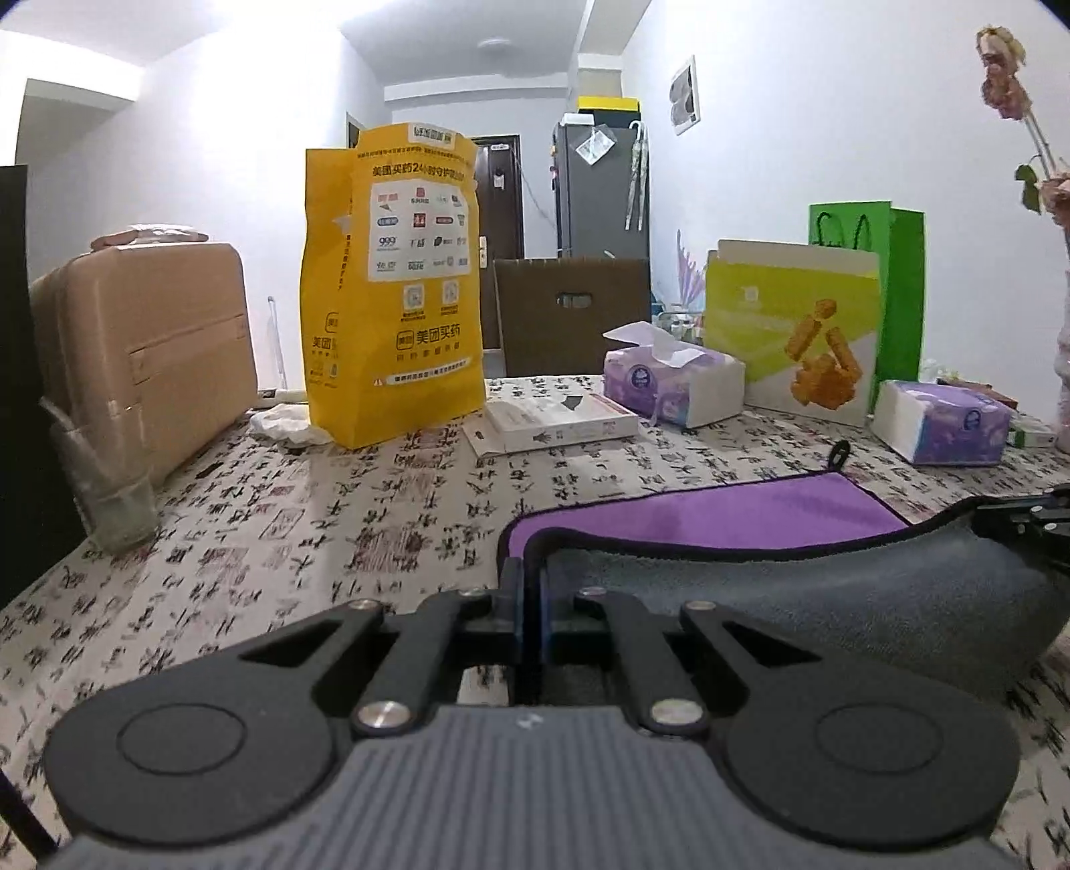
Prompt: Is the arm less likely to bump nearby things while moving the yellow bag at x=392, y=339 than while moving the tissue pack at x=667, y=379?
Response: No.

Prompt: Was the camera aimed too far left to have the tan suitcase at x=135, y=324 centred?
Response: No.

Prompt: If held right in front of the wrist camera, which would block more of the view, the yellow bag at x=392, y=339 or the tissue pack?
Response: The yellow bag.

